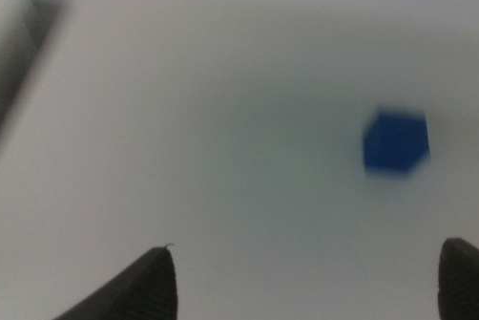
How far left or right of the fingertips is the blue cube? (Unit: inches)

Right: 3.9 inches

If the hand keeps moving straight where it points, how far until the fingertips are level with the blue cube? (Unit: inches)

12.2 inches

